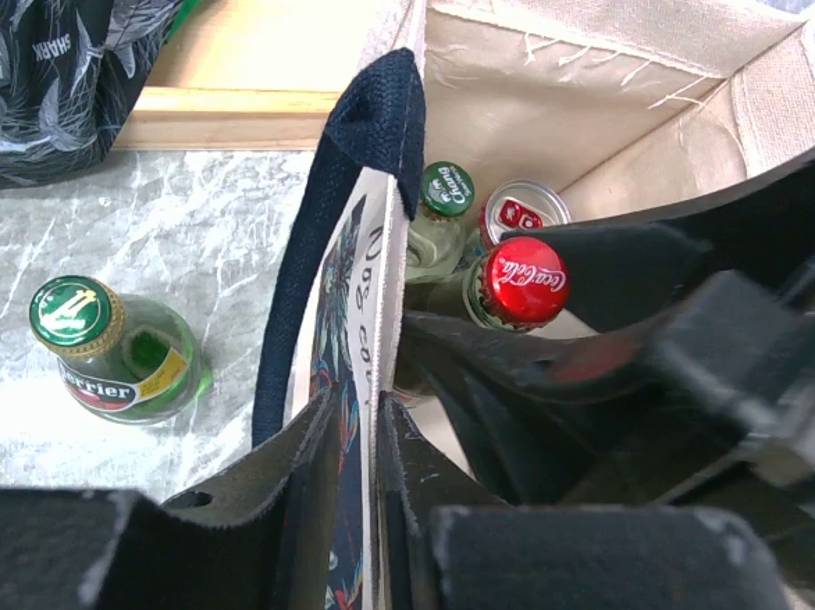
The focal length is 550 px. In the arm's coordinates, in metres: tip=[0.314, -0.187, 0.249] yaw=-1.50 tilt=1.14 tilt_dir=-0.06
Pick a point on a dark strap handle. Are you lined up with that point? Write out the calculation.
Dark strap handle: pixel (374, 128)
Going straight down, the gripper lands at: (359, 401)
Gap right in the picture ≈ -0.003 m
Gap up in the picture ≈ 0.069 m
Picture right, in the arm's axes = (cos(yaw), sin(yaw)) = (cos(-1.50), sin(-1.50)) = (0.071, -0.997)
Picture up, in the arm's axes = (-sin(yaw), cos(yaw)) = (0.997, 0.071)
Move = gap right × picture right + gap up × picture up = -0.003 × (0.071, -0.997) + 0.069 × (0.997, 0.071) = (0.069, 0.008) m
Goal = tip + move = (0.314, -0.187) + (0.069, 0.008) = (0.383, -0.179) m
Length of the move = √(0.069² + 0.008²) = 0.069 m
Lined up (within 0.02 m)? 0.069 ≥ 0.02, so no
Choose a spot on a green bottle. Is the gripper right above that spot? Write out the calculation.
Green bottle: pixel (130, 364)
Going straight down, the gripper lands at: (359, 401)
Gap right in the picture ≈ -0.076 m
Gap up in the picture ≈ 0.022 m
Picture right, in the arm's axes = (cos(yaw), sin(yaw)) = (cos(-1.50), sin(-1.50)) = (0.071, -0.997)
Picture up, in the arm's axes = (-sin(yaw), cos(yaw)) = (0.997, 0.071)
Move = gap right × picture right + gap up × picture up = -0.076 × (0.071, -0.997) + 0.022 × (0.997, 0.071) = (0.017, 0.077) m
Goal = tip + move = (0.314, -0.187) + (0.017, 0.077) = (0.331, -0.110) m
Length of the move = √(0.017² + 0.077²) = 0.079 m
Lined up (within 0.02 m)? 0.079 ≥ 0.02, so no
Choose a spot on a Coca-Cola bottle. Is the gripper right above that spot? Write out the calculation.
Coca-Cola bottle: pixel (513, 288)
Going straight down, the gripper lands at: (359, 401)
Gap right in the picture ≈ 0.041 m
Gap up in the picture ≈ 0.033 m
Picture right, in the arm's axes = (cos(yaw), sin(yaw)) = (cos(-1.50), sin(-1.50)) = (0.071, -0.997)
Picture up, in the arm's axes = (-sin(yaw), cos(yaw)) = (0.997, 0.071)
Move = gap right × picture right + gap up × picture up = 0.041 × (0.071, -0.997) + 0.033 × (0.997, 0.071) = (0.036, -0.039) m
Goal = tip + move = (0.314, -0.187) + (0.036, -0.039) = (0.350, -0.226) m
Length of the move = √(0.036² + (-0.039)²) = 0.053 m
Lined up (within 0.02 m)? 0.053 ≥ 0.02, so no
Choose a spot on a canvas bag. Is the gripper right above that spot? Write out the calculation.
Canvas bag: pixel (634, 104)
Going straight down, the gripper lands at: (359, 401)
Gap right in the picture ≈ 0.118 m
Gap up in the picture ≈ 0.130 m
Picture right, in the arm's axes = (cos(yaw), sin(yaw)) = (cos(-1.50), sin(-1.50)) = (0.071, -0.997)
Picture up, in the arm's axes = (-sin(yaw), cos(yaw)) = (0.997, 0.071)
Move = gap right × picture right + gap up × picture up = 0.118 × (0.071, -0.997) + 0.130 × (0.997, 0.071) = (0.138, -0.108) m
Goal = tip + move = (0.314, -0.187) + (0.138, -0.108) = (0.452, -0.295) m
Length of the move = √(0.138² + (-0.108)²) = 0.175 m
Lined up (within 0.02 m)? 0.175 ≥ 0.02, so no
